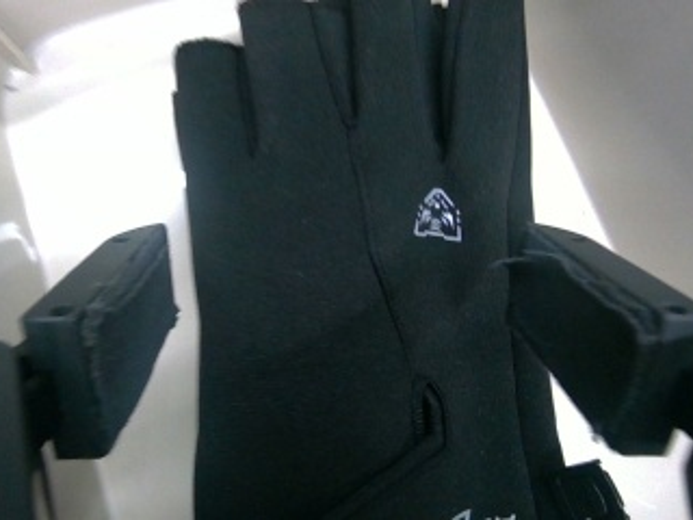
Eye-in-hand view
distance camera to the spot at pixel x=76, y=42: 16.2 cm
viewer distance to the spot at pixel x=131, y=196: 15.5 cm
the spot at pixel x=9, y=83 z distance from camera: 15.6 cm
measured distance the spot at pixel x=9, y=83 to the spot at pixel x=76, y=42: 2.8 cm
